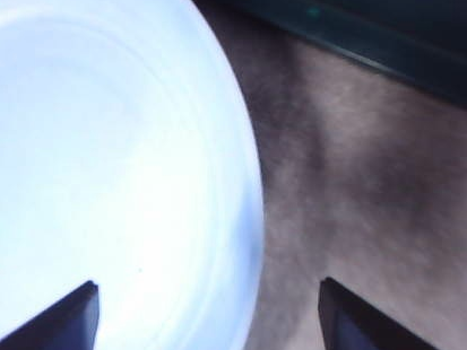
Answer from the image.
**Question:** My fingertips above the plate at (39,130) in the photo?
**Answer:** No.

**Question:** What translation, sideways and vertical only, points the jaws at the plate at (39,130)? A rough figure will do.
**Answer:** Shift it 6 cm to the left and 2 cm up.

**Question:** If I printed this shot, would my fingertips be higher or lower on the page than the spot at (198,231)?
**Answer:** In the shot, the fingertips appear lower than the spot at (198,231).

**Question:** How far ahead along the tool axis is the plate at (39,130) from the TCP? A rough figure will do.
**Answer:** About 8 cm.

